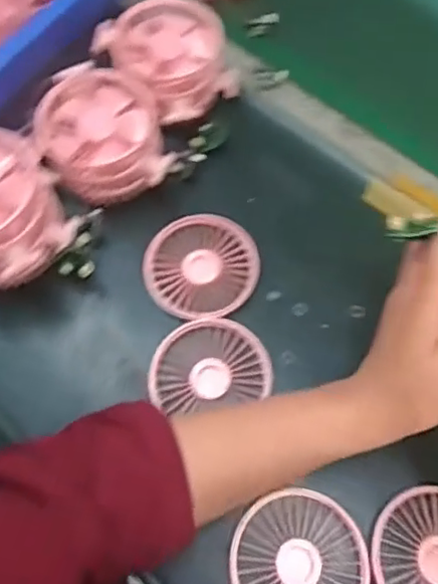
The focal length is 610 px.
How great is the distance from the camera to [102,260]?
1.675 feet

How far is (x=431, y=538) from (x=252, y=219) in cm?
26.3

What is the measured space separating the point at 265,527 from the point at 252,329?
13.6 centimetres

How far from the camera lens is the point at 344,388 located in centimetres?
39.4

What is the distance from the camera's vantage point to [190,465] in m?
0.381

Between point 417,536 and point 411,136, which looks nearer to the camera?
point 417,536

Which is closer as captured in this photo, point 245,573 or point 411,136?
point 245,573

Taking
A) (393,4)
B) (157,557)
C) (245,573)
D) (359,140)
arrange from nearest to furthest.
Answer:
1. (157,557)
2. (245,573)
3. (359,140)
4. (393,4)

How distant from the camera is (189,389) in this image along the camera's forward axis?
47.1 cm

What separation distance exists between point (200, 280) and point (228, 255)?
3.2 cm

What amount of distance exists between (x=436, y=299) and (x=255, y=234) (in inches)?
7.37

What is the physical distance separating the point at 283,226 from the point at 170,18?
21.0cm

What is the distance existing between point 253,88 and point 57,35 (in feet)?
0.621

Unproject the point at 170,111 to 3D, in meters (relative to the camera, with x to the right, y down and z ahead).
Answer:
(-0.041, -0.153, 0.499)

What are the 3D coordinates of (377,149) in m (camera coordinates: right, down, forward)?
(0.143, -0.130, 0.545)

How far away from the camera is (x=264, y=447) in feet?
1.282

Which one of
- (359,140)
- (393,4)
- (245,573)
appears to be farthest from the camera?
(393,4)

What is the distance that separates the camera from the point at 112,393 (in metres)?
0.482

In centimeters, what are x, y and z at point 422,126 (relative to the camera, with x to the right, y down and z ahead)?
(23.9, -19.6, 70.6)

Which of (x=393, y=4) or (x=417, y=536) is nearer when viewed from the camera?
(x=417, y=536)

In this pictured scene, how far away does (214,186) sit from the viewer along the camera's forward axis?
0.534 meters

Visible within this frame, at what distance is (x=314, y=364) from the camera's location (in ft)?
1.573

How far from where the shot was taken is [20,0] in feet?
1.674
